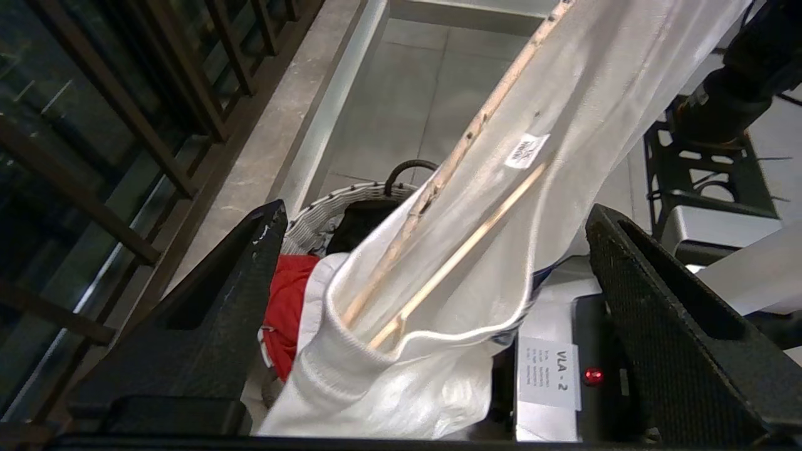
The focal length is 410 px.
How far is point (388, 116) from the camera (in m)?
1.318
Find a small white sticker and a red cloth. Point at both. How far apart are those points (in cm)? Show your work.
Small white sticker: at (547, 357), depth ≈ 63.2 cm
Red cloth: at (296, 265), depth ≈ 61.9 cm
Offset in the image plane ≈ 41.2 cm
Depth offset = 63.2 - 61.9 = 1.3 cm
Distance = √(offset in the image plane² + depth offset²) = √(41.2² + 1.3²) = 41.2 cm
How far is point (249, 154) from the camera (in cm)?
82.8
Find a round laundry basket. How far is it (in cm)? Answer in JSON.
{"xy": [304, 233], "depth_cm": 69.6}
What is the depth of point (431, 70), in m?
1.429
